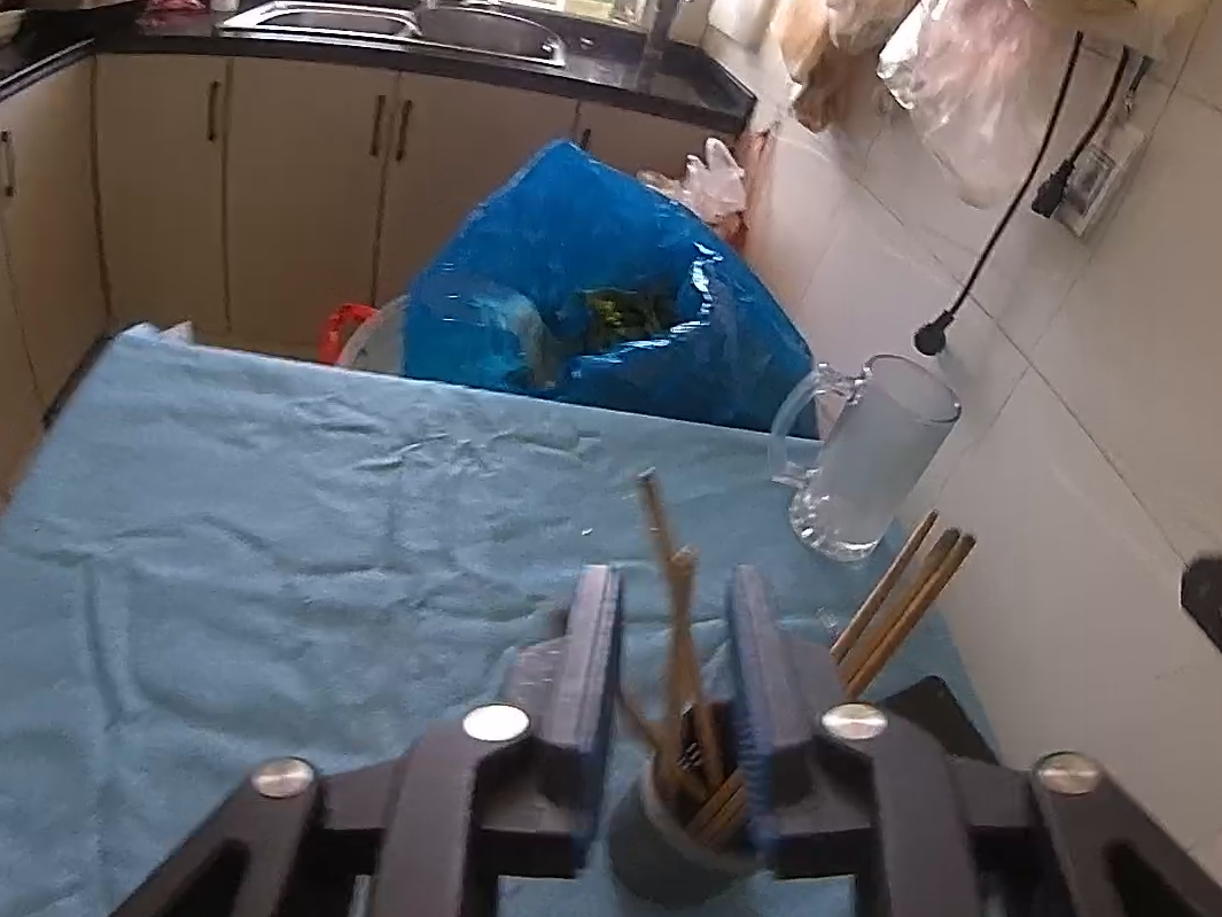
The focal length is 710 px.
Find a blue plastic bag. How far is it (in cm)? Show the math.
Pixel: (495, 312)
Endpoints: (442, 251), (780, 306)
Size in the image = sqrt((780 - 442)^2 + (306 - 251)^2) = 342 px
Real size: about 39.0 cm
Distance = focal length * real size / size in the image = 710 * 39.0 / 342 = 81.0 cm
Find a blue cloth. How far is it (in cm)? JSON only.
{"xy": [239, 560], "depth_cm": 36.8}
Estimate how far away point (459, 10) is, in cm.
129.9
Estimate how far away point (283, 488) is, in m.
0.42
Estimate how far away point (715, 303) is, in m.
0.70
